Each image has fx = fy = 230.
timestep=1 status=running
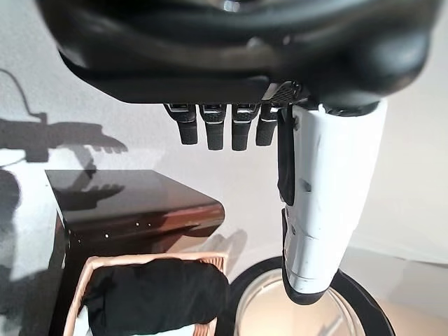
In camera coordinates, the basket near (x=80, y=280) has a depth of 30.6 centimetres.
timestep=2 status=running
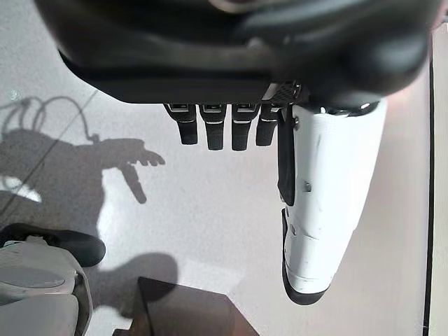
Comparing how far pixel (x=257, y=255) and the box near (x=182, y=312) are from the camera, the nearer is the box near (x=182, y=312).
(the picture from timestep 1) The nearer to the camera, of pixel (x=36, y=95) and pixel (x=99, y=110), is pixel (x=36, y=95).
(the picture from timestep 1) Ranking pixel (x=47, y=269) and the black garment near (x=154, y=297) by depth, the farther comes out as pixel (x=47, y=269).
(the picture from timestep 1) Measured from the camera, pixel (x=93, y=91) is 65.5 centimetres away.
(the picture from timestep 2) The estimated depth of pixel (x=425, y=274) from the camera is 151.1 centimetres.
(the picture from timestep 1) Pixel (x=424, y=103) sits 120.8 centimetres from the camera.
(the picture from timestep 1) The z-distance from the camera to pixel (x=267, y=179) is 122.3 centimetres.
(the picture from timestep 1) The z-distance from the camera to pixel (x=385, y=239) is 148.0 centimetres.
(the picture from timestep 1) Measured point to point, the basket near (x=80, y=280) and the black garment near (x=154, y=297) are 10.0 centimetres apart.
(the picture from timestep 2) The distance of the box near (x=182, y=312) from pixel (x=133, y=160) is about 37.9 centimetres.
